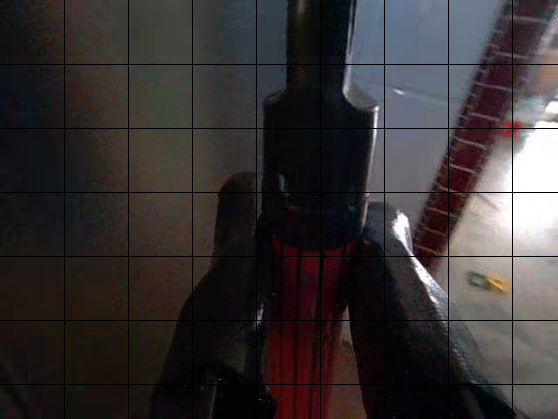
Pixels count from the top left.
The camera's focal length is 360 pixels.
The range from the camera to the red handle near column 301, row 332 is 0.09 m.
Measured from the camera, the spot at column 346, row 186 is 0.07 m away.
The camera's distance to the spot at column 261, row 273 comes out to 0.07 m.
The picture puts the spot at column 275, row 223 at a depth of 0.08 m.
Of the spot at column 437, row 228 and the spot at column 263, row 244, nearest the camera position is the spot at column 263, row 244.
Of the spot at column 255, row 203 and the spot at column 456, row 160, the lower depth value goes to the spot at column 255, row 203.
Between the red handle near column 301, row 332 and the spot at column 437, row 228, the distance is 0.70 m.
